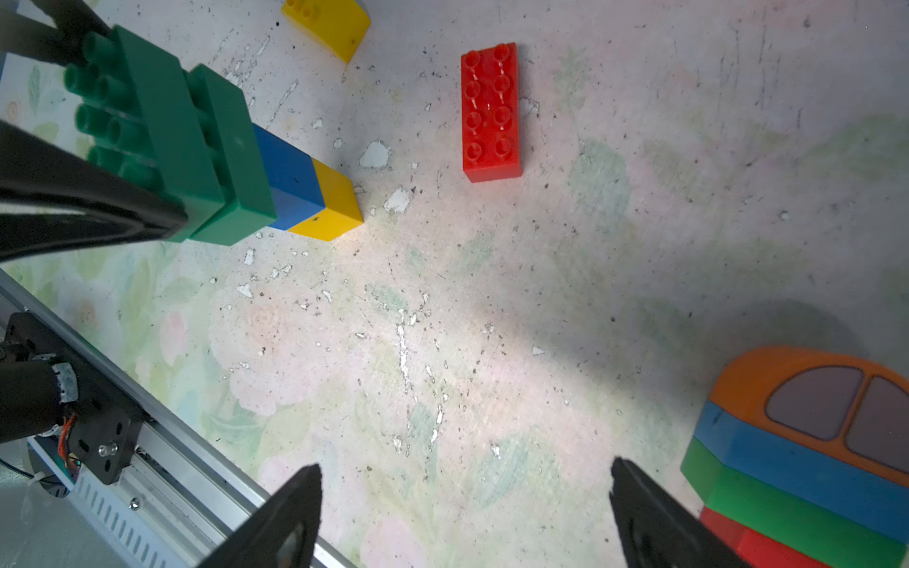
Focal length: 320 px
**Question:** Measure the sideways offset of the yellow brick at pixel (326, 226) from the jaws.
**Answer:** left 86mm

**Question:** vertical offset of the yellow brick at pixel (326, 226) from the tool axis in the gripper frame?
**Answer:** up 32mm

